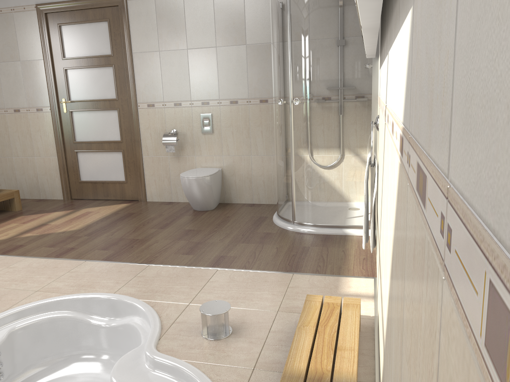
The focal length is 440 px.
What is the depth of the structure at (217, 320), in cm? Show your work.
Edge pixels: (215, 300), (215, 339)
True span ≈ 19.1 cm
Span in pixels = 339 - 300 = 39 px
Distance = focal length · true span / span in pixels = 440 · 19.1 / 39 = 215.5 cm
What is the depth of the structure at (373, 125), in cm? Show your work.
Edge pixels: (375, 118), (374, 166)
True span ≈ 30.1 cm
Span in pixels = √((375 - 374)² + (166 - 118)²) = 48 px
Distance = focal length · true span / span in pixels = 440 · 30.1 / 48 = 275.9 cm
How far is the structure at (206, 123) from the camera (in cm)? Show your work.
Edge pixels: (206, 113), (207, 133)
True span ≈ 20.4 cm
Span in pixels = √((207 - 206)² + (133 - 113)²) = 20 px
Distance = focal length · true span / span in pixels = 440 · 20.4 / 20 = 448.8 cm
